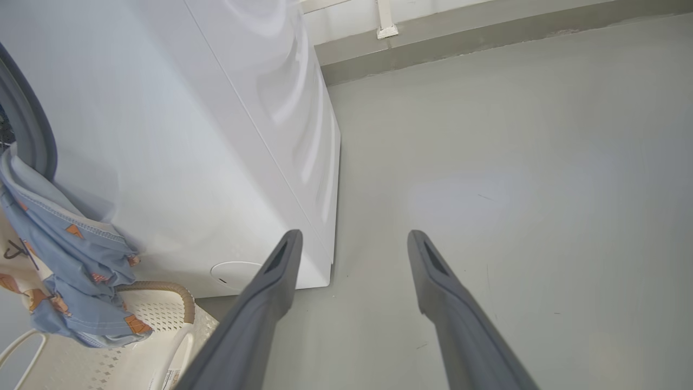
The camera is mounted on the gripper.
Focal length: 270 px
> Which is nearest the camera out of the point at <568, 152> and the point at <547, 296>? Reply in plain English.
Closer: the point at <547, 296>
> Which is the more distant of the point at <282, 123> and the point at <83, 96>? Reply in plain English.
That would be the point at <282, 123>.
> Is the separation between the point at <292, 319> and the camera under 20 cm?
No
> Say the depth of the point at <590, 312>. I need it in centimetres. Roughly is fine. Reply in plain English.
Looks like 32 cm.
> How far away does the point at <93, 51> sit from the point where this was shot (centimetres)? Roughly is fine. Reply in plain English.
Roughly 16 cm from the viewpoint.
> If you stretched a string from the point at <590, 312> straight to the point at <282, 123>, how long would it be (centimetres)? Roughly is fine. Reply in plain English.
roughly 45 cm
